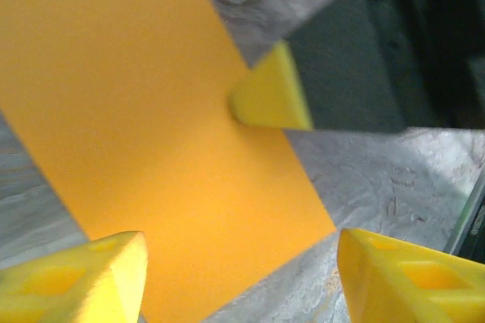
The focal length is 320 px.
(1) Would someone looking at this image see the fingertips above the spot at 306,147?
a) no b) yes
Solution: a
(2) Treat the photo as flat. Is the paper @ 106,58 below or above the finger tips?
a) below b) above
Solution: b
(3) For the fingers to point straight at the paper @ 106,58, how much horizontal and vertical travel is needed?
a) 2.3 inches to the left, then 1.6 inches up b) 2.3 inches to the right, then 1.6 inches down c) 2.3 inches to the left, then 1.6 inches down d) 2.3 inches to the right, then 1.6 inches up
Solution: a
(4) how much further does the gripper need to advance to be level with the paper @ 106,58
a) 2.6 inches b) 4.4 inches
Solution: a
